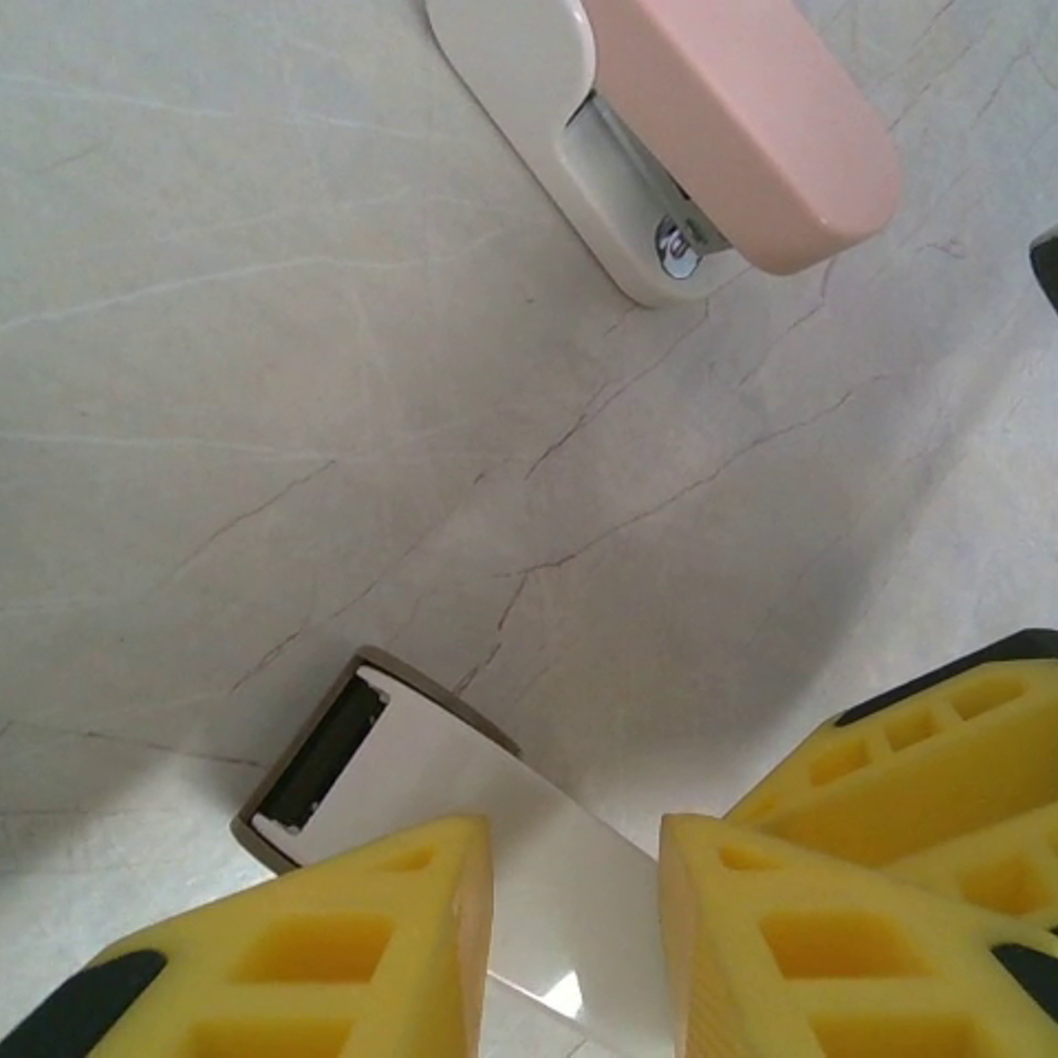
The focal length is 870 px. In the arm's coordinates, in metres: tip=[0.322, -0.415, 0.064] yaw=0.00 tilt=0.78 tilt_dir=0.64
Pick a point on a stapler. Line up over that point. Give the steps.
Stapler: at (693, 131)
Going straight down, the gripper lands at: (528, 835)
Gap right in the picture ~ 0.026 m
Gap up in the picture ~ 0.087 m
Picture right, in the arm's axes = (cos(yaw), sin(yaw)) = (cos(0.00), sin(0.00)) = (1.000, 0.000)
Picture up, in the arm's axes = (-sin(yaw), cos(yaw)) = (0.000, 1.000)
Move = gap right * picture right + gap up * picture up = 0.026 * (1.000, 0.000) + 0.087 * (0.000, 1.000) = (0.026, 0.087) m
Goal = tip + move = (0.322, -0.415) + (0.026, 0.087) = (0.348, -0.328) m
Length of the move = sqrt(0.026**2 + 0.087**2) = 0.091 m
Lined up before moving (within 0.02 m)? 0.091 >= 0.02, so no
